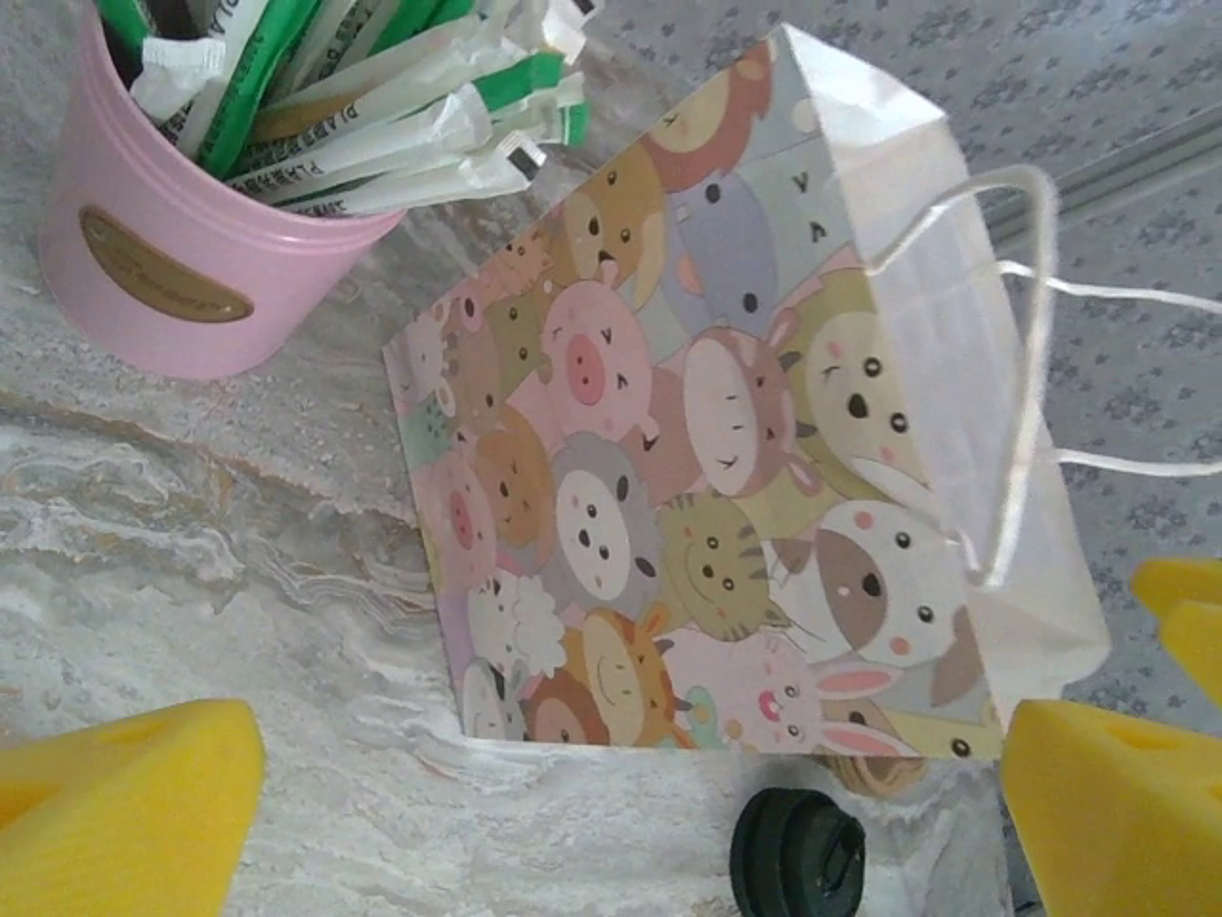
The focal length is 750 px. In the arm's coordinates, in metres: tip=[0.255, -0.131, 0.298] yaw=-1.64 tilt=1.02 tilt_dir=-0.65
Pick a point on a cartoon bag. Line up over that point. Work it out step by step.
Cartoon bag: at (732, 459)
Spot straight below the gripper: (162, 731)
Error right in the image ~ 0.109 m
Error up in the image ~ 0.084 m
Image right, in the arm's axes = (cos(yaw), sin(yaw)) = (cos(-1.64), sin(-1.64)) = (-0.069, -0.998)
Image up, in the arm's axes = (-sin(yaw), cos(yaw)) = (0.998, -0.069)
Move = error right * image right + error up * image up = 0.109 * (-0.069, -0.998) + 0.084 * (0.998, -0.069) = (0.076, -0.115) m
New position = tip + move = (0.255, -0.131) + (0.076, -0.115) = (0.331, -0.246) m
Length of the move = sqrt(0.076**2 + (-0.115)**2) = 0.138 m
Lined up already (within 0.02 m)? 0.138 >= 0.02, so no
